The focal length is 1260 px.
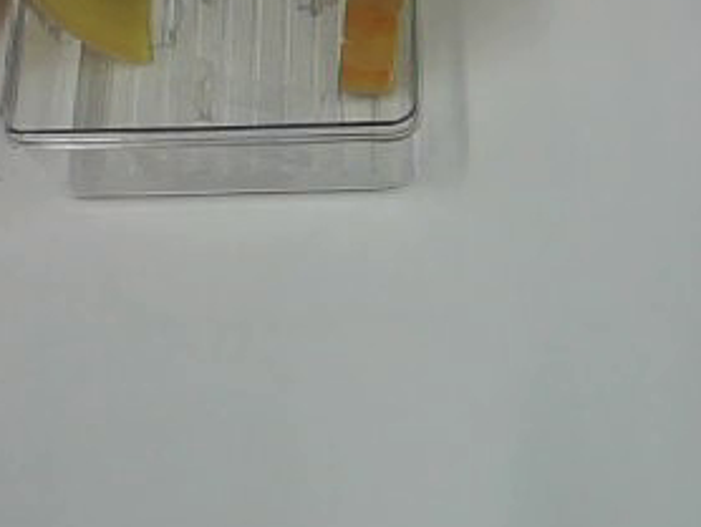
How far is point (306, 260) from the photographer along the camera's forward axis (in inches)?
16.77

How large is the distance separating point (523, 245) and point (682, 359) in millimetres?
64

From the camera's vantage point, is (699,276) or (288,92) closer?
(699,276)

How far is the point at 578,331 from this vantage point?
0.41 metres

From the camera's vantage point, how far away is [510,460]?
39.0cm

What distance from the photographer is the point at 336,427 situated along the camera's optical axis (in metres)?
0.40

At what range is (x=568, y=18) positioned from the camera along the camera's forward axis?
462 millimetres

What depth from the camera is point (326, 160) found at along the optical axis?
16.38 inches

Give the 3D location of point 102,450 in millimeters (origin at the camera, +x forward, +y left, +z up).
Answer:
(402, 79, -59)

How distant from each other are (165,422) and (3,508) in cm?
5.6

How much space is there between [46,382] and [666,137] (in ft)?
0.74

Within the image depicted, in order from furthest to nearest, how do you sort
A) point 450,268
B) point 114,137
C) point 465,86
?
point 465,86, point 450,268, point 114,137

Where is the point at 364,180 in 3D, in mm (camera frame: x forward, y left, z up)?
(428, -5, 28)

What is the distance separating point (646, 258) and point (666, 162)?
1.49 inches

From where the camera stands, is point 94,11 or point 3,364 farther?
point 94,11

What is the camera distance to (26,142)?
0.40 meters

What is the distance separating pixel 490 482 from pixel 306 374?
69 millimetres

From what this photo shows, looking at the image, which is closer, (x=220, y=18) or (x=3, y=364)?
(x=3, y=364)

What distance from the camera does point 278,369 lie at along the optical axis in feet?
1.34

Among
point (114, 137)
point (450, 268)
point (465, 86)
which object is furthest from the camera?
point (465, 86)

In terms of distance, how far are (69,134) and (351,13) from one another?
9.6 centimetres

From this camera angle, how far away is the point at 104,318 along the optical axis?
422 mm

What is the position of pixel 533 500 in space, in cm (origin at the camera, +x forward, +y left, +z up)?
(38.3, -5.6, -7.3)
